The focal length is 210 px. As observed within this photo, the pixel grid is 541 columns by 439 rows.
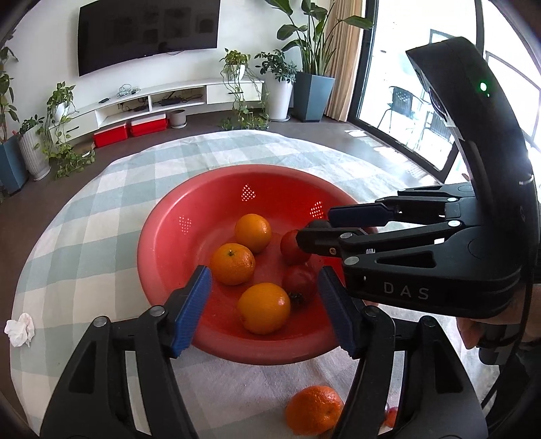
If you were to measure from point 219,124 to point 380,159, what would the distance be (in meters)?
1.699

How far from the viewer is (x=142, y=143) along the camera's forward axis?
169.9 cm

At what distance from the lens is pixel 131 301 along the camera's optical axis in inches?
6.01

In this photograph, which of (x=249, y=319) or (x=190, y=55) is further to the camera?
(x=190, y=55)

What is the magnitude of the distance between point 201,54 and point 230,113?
0.862m

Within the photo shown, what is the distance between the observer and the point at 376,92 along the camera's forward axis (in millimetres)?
2198

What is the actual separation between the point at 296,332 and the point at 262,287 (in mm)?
42

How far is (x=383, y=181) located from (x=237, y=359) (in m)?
0.394

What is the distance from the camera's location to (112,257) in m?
0.183

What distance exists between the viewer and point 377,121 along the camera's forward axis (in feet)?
7.729

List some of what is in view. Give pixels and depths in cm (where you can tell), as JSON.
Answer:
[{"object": "red perforated bowl", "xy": [169, 243], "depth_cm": 16.3}, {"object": "crumpled white tissue", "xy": [20, 329]}, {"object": "small red fruit", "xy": [391, 416]}]

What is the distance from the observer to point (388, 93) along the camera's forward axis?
205.8 centimetres

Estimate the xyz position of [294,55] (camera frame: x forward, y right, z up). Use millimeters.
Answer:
(2160, 407, 2172)

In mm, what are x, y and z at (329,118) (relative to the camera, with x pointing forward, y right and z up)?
(2633, 936, 1400)

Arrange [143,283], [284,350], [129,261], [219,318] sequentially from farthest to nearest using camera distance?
[129,261] > [219,318] > [143,283] > [284,350]

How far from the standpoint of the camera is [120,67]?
1.400 metres

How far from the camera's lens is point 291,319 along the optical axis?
0.492 feet

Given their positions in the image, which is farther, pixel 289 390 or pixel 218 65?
pixel 218 65
